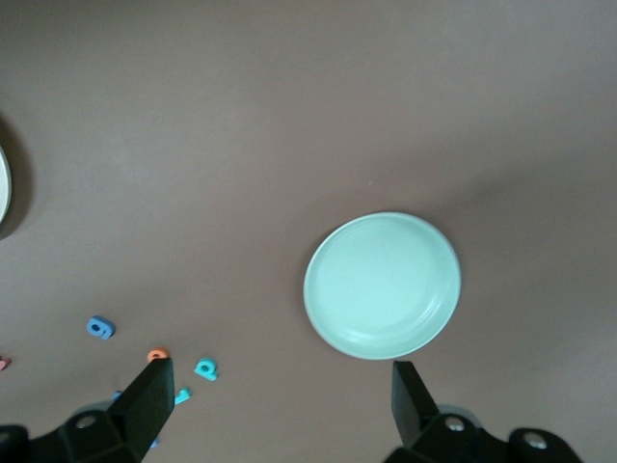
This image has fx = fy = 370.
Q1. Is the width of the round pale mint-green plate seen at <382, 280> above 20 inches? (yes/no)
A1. no

